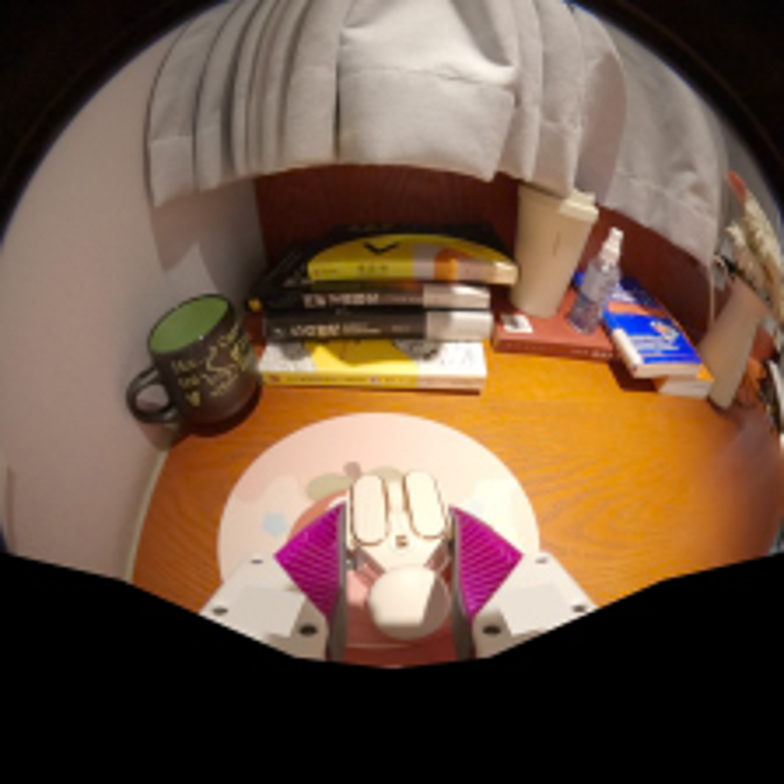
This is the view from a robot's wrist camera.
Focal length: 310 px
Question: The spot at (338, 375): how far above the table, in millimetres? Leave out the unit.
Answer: 18

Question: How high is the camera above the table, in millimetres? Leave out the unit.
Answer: 206

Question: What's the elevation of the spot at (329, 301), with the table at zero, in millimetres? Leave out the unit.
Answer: 62

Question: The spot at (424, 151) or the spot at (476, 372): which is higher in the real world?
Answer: spot at (424, 151)

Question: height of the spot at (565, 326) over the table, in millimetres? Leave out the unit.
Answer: 25

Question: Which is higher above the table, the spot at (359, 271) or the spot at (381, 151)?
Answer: spot at (381, 151)

